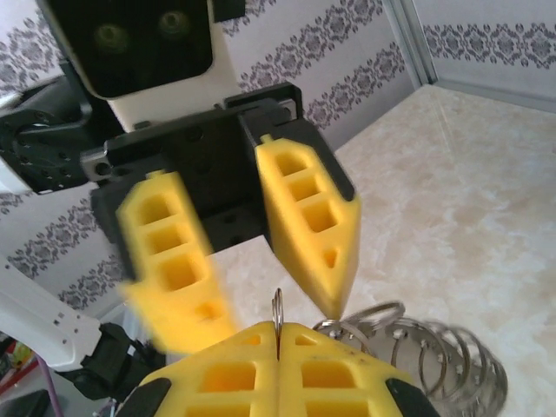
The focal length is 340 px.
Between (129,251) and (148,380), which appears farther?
(129,251)

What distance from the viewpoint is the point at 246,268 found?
25.06 inches

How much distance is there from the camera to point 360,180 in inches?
24.71

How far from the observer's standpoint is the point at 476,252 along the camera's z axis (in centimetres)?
40.6

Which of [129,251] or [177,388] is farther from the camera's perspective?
[129,251]

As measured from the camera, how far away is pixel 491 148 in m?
0.506

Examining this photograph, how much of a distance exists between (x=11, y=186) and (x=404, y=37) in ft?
2.451

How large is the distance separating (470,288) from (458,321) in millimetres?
42

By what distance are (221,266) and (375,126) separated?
0.435 metres

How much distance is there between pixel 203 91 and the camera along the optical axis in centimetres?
13.7

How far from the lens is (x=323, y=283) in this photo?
10.3 centimetres

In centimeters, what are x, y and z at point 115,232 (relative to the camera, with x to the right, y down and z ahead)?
(-5.1, 0.6, 10.7)

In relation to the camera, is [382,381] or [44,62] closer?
[382,381]

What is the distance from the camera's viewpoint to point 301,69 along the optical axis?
27.64 inches

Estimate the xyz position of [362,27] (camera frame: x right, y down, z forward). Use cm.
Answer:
(17.3, -37.9, 69.5)

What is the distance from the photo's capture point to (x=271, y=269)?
593mm

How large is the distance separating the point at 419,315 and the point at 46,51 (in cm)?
70.3

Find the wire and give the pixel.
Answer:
[276, 311]
